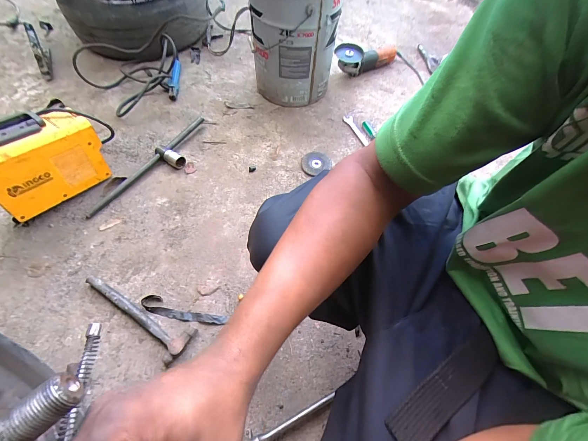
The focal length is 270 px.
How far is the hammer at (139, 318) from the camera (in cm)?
61.7
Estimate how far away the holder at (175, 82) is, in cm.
103.2
